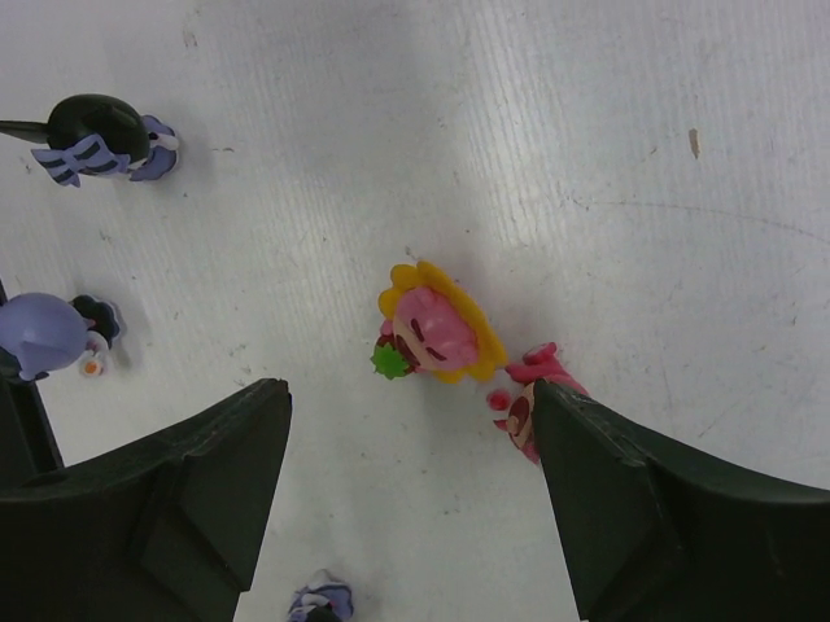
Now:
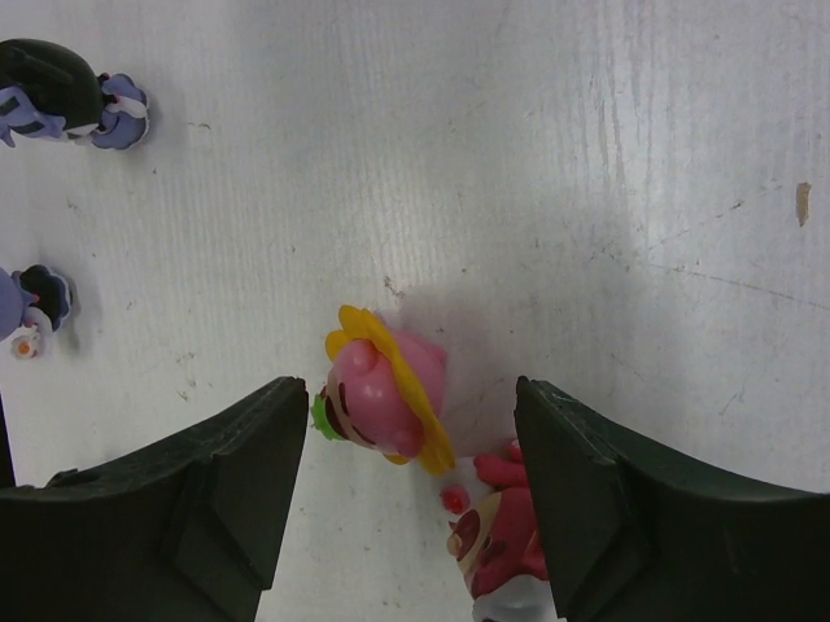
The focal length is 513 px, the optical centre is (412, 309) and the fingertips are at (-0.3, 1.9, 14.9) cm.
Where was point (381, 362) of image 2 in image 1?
[439, 298]
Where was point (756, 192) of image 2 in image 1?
[664, 140]
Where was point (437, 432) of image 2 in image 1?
[491, 340]
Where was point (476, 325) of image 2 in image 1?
[485, 271]
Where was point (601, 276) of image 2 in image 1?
[570, 217]
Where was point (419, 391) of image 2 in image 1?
[477, 311]
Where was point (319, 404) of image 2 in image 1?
[382, 350]
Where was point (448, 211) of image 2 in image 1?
[448, 188]
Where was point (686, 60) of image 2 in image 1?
[602, 54]
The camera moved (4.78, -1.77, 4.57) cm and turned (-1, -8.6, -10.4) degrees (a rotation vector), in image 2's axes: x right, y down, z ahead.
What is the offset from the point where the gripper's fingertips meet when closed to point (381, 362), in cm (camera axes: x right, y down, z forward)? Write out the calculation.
Match in image 1: (439, 298)
Lens distortion: small
Without the rotation = (439, 298) rotated by (1, 8.6, 10.4) degrees = (519, 301)
Parallax in x = 519 - 381 = 138 px
Pixels from centre = 519 - 412 = 107 px
Depth = (focal length * move right - pixels from centre * move ahead) / parallax = (513 * 4.78 - 107 * 4.57) / 138 = (2452.14 - 488.99) / 138 = 1963.15 / 138 = 14.2 cm
Right of the camera = (x - centre x) * depth / focal length = (381 - 412) * 14.2 / 513 = -0.9 cm
Down from the camera = (y - centre y) * depth / focal length = (362 - 309) * 14.2 / 513 = 1.5 cm
Offset = (right, down, depth) - fingertips = (-0.9, 1.5, 14.2) - (-0.3, 1.9, 14.9) = (-0.6, -0.4, -0.7) cm
Between the fingers? yes
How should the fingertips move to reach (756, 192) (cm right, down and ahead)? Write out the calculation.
Match in image 1: (664, 140)
Lens distortion: small
Without the rotation = (664, 140) rotated by (1, 8.6, 10.4) degrees = (801, 174)
Parallax in x = 801 - 756 = 45 px
Pixels from centre = 801 - 412 = 389 px
Depth = (focal length * move right - pixels from centre * move ahead) / parallax = (513 * 4.78 - 389 * 4.57) / 45 = (2452.14 - 1777.73) / 45 = 674.41 / 45 = 15.0 cm
Right of the camera ~ 10.3 cm
Down from the camera ~ -3.5 cm
Offset = (right, down, depth) - fingertips = (10.3, -3.5, 15.0) - (-0.3, 1.9, 14.9) = (10.6, -5.4, 0.1) cm
Between the fingers? no
